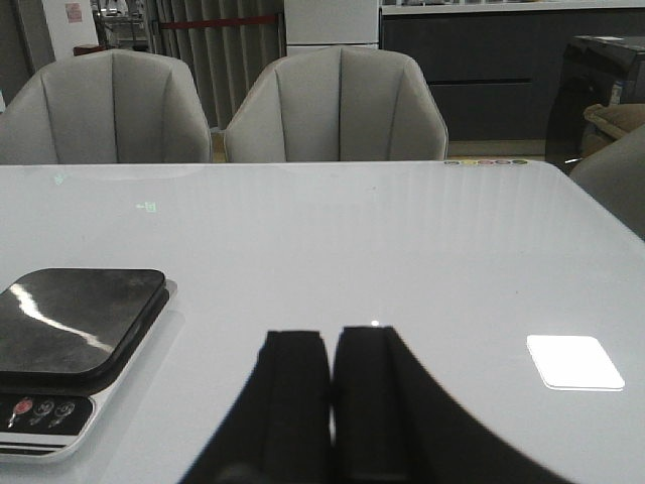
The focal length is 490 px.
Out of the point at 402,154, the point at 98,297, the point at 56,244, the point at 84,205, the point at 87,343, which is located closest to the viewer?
the point at 87,343

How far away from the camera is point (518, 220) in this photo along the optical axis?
659 mm

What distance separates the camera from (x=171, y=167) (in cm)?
89.0

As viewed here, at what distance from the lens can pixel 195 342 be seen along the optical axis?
43.2cm

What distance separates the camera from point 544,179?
0.799 meters

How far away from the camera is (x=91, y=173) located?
86.9 centimetres

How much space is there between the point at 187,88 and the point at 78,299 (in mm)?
835

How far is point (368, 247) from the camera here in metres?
0.592

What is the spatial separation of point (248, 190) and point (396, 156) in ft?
1.607

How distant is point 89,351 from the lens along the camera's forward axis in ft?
1.189

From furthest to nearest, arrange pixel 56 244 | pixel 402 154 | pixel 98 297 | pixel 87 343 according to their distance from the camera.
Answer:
1. pixel 402 154
2. pixel 56 244
3. pixel 98 297
4. pixel 87 343

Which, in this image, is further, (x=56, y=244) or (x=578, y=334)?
(x=56, y=244)

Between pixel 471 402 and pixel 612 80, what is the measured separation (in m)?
1.911

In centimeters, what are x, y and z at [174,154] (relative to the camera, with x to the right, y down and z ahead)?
(-34.3, -17.9, 118.0)

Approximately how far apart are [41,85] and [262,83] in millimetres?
521

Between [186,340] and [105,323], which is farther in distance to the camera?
[186,340]

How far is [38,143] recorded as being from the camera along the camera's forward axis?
118.3 cm

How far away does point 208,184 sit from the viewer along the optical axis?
0.813 meters

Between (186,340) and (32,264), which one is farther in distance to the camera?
(32,264)

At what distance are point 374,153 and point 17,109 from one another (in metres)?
0.833

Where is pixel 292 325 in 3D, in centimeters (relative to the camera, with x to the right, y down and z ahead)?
(-2.4, 8.7, 45.4)

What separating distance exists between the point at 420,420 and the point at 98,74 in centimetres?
133.3

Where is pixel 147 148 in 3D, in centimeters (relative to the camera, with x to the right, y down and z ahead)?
(-42.2, -20.0, 122.4)
